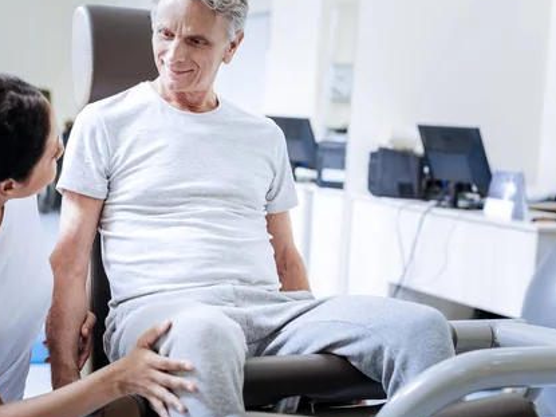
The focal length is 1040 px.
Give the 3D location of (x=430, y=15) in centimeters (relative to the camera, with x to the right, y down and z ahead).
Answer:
(70, -88, 481)

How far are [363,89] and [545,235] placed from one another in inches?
56.6

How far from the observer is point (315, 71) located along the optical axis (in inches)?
195

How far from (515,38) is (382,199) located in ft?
4.05

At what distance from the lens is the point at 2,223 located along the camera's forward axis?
1562 millimetres

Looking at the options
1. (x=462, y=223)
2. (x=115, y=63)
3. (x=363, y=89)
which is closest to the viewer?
(x=115, y=63)

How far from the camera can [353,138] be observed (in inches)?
188

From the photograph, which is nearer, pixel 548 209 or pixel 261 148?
pixel 261 148

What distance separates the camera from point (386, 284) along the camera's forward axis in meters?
4.39

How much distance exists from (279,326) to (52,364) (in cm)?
38

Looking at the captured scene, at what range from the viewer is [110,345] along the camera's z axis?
1733mm

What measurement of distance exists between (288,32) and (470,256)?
1.77 metres

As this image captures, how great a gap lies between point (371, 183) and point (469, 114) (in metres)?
0.73

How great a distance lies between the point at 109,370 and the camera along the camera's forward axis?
1.42 metres

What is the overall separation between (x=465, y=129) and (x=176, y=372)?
8.85 ft

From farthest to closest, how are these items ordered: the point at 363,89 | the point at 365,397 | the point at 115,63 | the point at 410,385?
1. the point at 363,89
2. the point at 115,63
3. the point at 365,397
4. the point at 410,385

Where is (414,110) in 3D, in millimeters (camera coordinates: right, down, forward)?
(630, -451, 4832)

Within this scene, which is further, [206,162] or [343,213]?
[343,213]

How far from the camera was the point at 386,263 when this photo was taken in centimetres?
438

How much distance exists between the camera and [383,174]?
4.48m

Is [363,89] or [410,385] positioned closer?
[410,385]

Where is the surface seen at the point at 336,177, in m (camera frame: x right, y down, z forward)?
(0.27, -0.14, 4.73)

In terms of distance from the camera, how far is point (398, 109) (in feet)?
15.8
